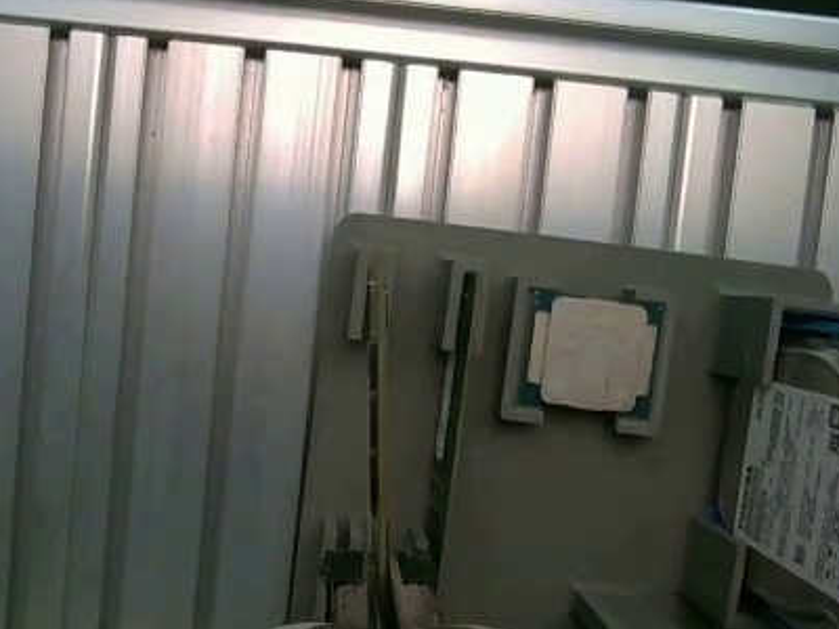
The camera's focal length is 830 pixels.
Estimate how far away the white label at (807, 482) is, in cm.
28.1
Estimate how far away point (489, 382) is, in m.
0.335
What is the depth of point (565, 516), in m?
0.339
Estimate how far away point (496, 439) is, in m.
0.337
